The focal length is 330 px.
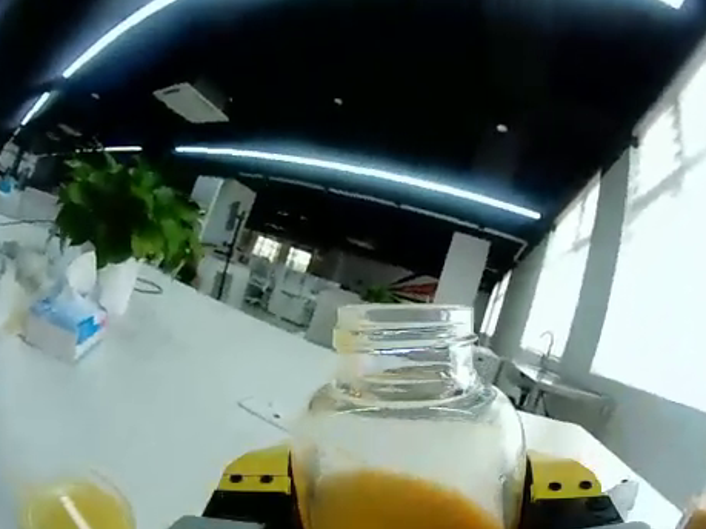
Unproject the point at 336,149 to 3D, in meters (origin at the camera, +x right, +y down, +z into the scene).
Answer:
(-0.272, -1.537, 4.218)

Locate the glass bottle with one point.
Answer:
[406, 506]

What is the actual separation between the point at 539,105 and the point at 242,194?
4.68m

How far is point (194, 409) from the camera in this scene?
355 mm

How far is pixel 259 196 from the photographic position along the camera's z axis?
5.54 metres

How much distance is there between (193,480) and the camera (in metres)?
0.22

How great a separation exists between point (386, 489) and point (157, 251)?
24.91 inches

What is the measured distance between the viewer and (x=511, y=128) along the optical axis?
277.5 cm

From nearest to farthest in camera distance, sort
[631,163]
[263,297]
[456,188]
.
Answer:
1. [631,163]
2. [456,188]
3. [263,297]

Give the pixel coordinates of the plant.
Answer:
(126,212)

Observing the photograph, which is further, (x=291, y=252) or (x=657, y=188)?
(x=291, y=252)

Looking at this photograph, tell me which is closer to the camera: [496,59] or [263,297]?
[496,59]

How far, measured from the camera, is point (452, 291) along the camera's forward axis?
4.70 m

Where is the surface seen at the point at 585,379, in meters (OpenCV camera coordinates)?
(1.462, 0.726, 1.603)

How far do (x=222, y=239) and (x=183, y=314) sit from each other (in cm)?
456.7

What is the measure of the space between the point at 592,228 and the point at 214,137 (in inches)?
207.54

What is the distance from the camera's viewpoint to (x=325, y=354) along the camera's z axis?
2.974 feet

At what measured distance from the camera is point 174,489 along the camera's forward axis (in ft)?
0.65

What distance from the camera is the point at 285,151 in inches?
180.02
